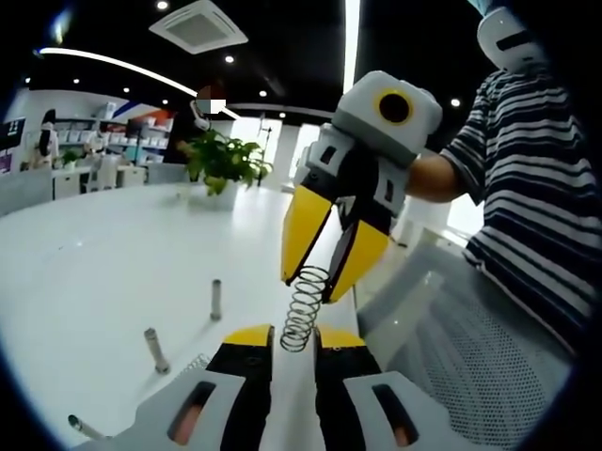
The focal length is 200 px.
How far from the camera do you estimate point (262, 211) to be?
2.935ft

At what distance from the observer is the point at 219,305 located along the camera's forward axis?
0.226m

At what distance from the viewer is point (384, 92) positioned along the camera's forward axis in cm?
10.7

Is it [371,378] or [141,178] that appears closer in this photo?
[371,378]

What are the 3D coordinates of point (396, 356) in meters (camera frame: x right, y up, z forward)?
(0.137, -0.172, 0.214)

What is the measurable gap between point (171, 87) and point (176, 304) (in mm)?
5598

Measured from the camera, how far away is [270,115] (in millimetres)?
4612

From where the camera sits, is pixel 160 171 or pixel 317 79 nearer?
pixel 160 171

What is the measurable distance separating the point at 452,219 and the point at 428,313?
4.143 m

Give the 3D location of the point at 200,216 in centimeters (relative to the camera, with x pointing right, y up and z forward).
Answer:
(-33.3, 5.8, 62.5)

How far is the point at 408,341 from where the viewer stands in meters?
0.216

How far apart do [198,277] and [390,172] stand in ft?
1.031

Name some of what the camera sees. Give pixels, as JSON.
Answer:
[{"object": "mesh chair", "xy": [451, 330]}]

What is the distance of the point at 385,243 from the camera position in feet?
0.331

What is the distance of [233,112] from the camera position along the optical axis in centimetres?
462.5

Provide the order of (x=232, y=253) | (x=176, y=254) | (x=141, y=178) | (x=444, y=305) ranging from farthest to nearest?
(x=141, y=178) > (x=232, y=253) > (x=176, y=254) > (x=444, y=305)

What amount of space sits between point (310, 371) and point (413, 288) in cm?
18.7

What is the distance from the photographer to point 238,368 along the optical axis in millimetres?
62
